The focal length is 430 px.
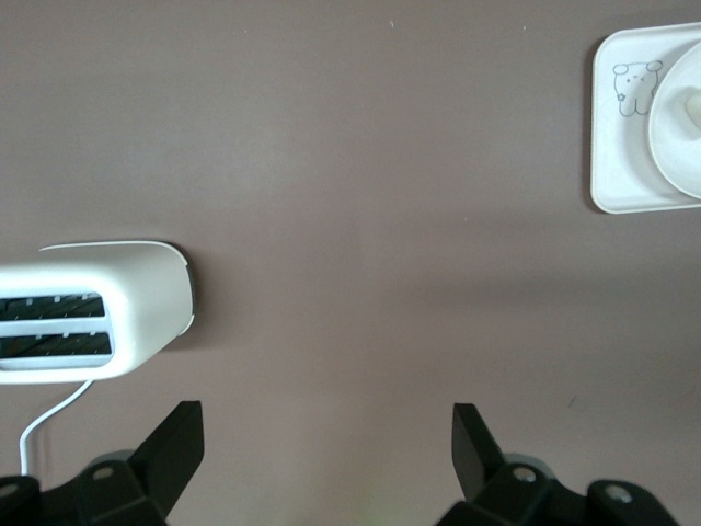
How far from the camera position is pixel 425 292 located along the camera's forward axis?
58.7 centimetres

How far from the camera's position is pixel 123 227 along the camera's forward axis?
575mm

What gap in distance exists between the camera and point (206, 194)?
0.565 m

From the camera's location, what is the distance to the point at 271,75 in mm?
535

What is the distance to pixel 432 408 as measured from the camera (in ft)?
2.036

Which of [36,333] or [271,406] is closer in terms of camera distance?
[36,333]

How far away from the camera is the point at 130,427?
63.4 centimetres

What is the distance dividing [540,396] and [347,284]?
32.6cm

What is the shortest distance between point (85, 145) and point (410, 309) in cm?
48.5

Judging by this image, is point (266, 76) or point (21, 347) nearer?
point (21, 347)

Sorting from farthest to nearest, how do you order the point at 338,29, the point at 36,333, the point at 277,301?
the point at 277,301
the point at 338,29
the point at 36,333

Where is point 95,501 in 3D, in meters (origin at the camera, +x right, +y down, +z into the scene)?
(-0.057, 0.052, 0.093)

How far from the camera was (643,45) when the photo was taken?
0.520 metres

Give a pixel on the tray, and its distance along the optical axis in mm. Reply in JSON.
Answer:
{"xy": [619, 164], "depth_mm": 548}

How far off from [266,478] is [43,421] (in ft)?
1.135

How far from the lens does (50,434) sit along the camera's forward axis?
0.638 metres

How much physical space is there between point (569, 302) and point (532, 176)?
183mm

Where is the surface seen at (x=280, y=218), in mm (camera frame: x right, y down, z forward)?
(-98, -66, 570)
